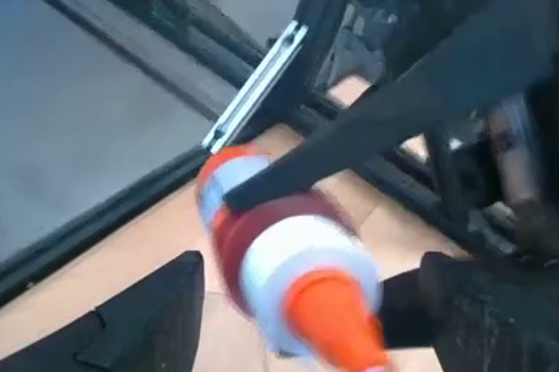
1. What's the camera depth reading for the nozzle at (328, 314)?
Roughly 8.4 cm
